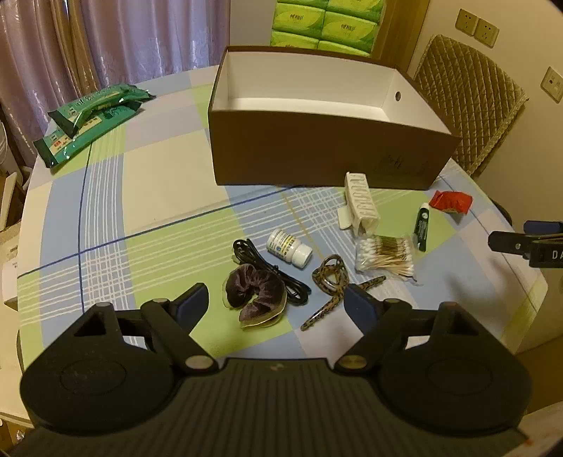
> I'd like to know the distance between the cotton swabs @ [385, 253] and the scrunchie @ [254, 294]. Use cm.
A straight line from the cotton swabs @ [385, 253] to the scrunchie @ [254, 294] would be 15.2 centimetres long.
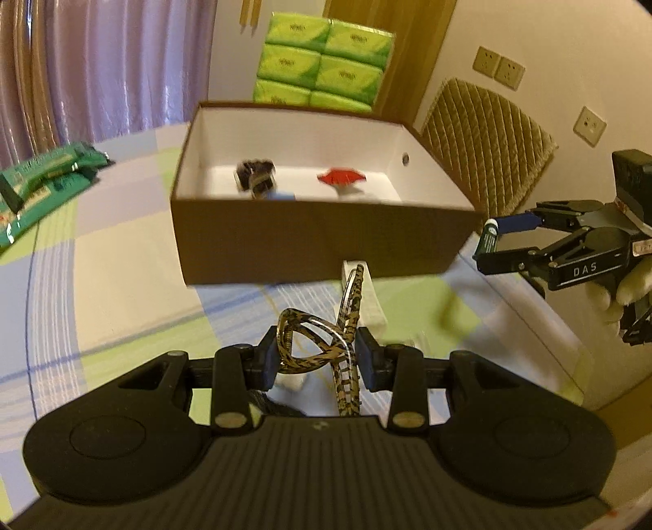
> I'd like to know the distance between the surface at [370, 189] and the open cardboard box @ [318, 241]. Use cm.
A straight line from the surface at [370, 189] to the open cardboard box @ [318, 241] would be 24.6 centimetres long.
